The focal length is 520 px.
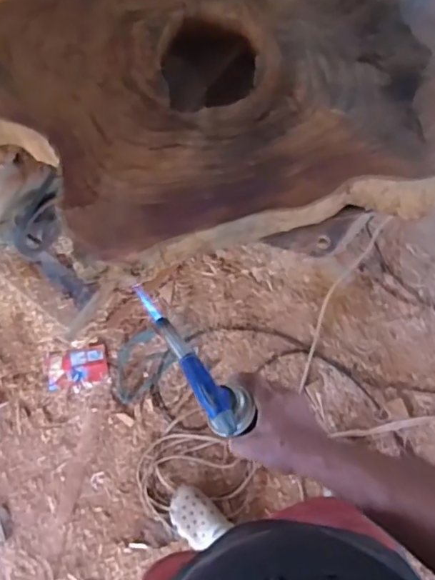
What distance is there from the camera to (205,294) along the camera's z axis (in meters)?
1.529

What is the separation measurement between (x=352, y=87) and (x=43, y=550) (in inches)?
50.32

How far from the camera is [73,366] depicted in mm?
1437

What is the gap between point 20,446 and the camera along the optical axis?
4.553ft

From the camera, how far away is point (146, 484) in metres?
1.376

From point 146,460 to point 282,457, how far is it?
0.914 m

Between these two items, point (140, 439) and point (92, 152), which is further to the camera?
point (140, 439)

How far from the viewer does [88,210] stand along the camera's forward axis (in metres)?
0.677

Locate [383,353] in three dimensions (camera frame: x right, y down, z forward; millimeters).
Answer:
(473, 181, 1502)

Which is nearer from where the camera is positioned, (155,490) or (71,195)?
(71,195)

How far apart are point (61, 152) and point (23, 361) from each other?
927 mm

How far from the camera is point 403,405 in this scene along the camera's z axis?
1.454 metres

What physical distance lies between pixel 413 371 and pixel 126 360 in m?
0.816

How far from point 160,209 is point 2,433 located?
3.349 ft

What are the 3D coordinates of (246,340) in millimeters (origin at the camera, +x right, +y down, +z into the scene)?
(81, 145, 1494)

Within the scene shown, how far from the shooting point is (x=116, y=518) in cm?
134.7

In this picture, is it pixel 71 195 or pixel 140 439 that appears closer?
pixel 71 195

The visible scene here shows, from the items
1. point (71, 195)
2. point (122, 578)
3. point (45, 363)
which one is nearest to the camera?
point (71, 195)

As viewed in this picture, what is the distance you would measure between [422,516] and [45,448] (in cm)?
117.0

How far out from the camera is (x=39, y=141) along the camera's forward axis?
0.723 m

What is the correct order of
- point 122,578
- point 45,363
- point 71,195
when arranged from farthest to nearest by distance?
1. point 45,363
2. point 122,578
3. point 71,195

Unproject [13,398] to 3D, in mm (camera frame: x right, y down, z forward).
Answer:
(-567, 301, 1424)

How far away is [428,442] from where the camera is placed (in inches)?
56.61
